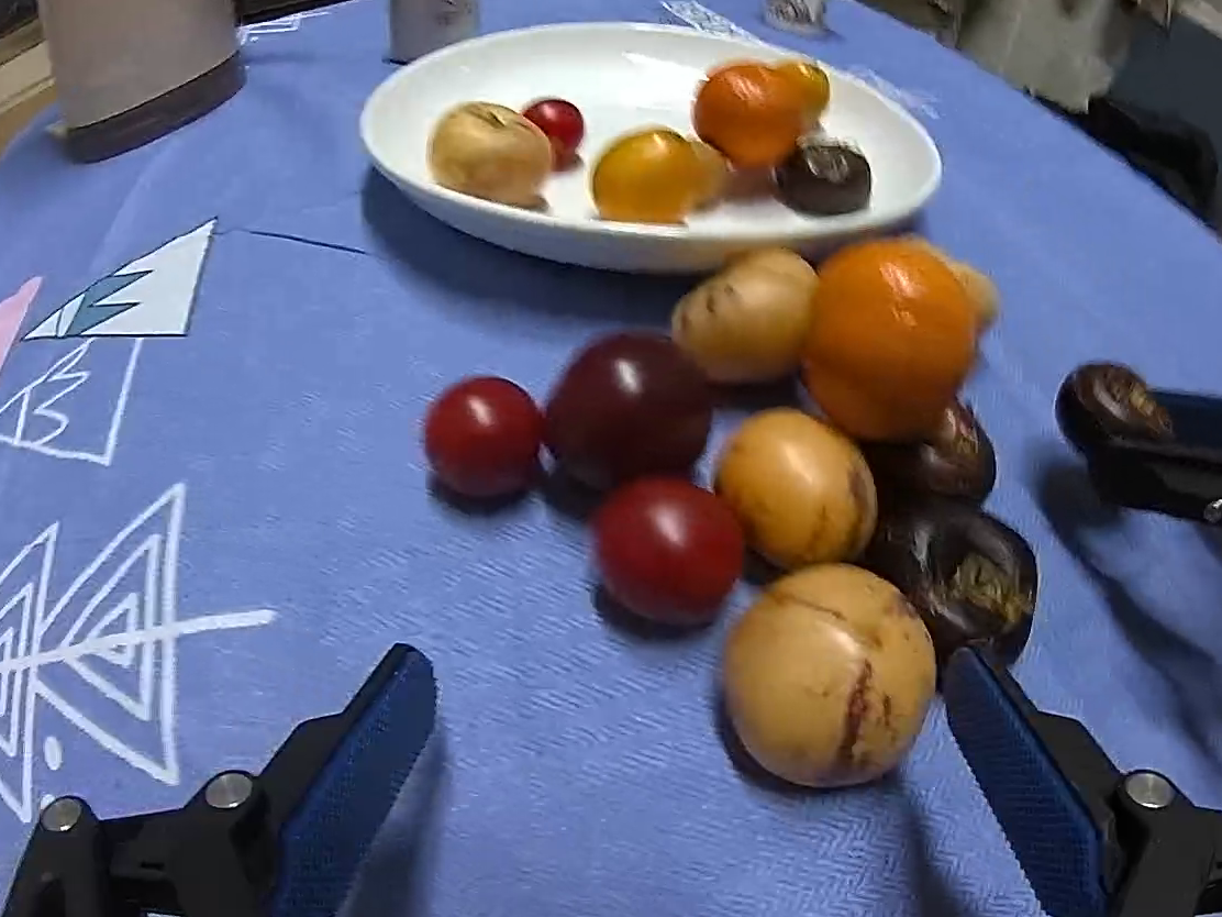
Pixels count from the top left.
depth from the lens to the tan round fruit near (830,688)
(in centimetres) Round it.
11 centimetres from the camera.
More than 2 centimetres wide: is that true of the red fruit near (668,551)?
yes
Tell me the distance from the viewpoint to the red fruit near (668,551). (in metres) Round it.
0.14 metres from the camera.
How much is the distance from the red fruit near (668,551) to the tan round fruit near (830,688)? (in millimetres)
Straight line: 43 millimetres.
